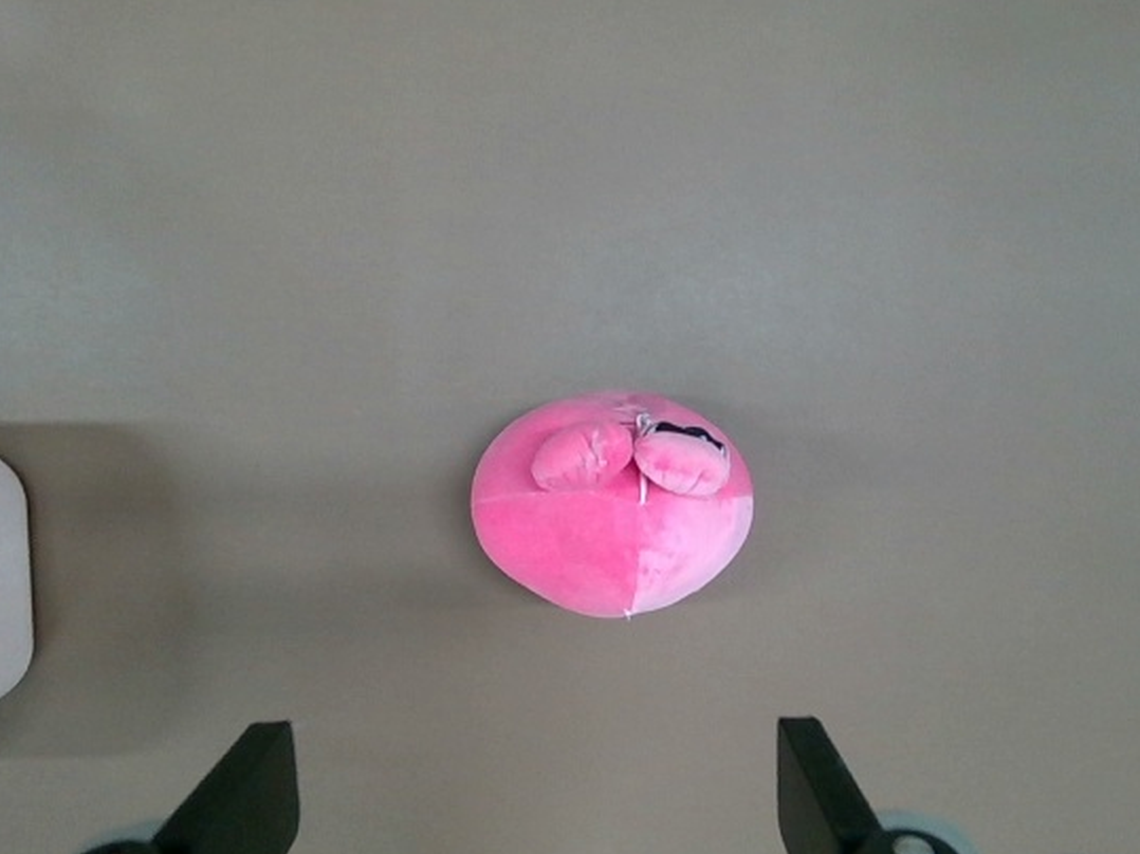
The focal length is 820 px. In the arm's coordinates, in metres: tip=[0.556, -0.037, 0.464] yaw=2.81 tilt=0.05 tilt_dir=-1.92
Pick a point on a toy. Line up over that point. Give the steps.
Toy: at (612, 504)
Spot straight below the gripper: (567, 500)
Gap right in the picture ≈ 0.026 m
Gap up in the picture ≈ -0.002 m
Picture right, in the arm's axes = (cos(yaw), sin(yaw)) = (cos(2.81), sin(2.81)) = (-0.946, 0.326)
Picture up, in the arm's axes = (-sin(yaw), cos(yaw)) = (-0.326, -0.946)
Move = gap right · picture right + gap up · picture up = 0.026 · (-0.946, 0.326) + (-0.002) · (-0.326, -0.946) = (-0.024, 0.010) m
Target = tip + move = (0.556, -0.037) + (-0.024, 0.010) = (0.532, -0.027) m
Distance to move = √((-0.024)² + 0.010²) = 0.026 m
Lined up to begin with (within 0.02 m)? 0.026 ≥ 0.02, so no
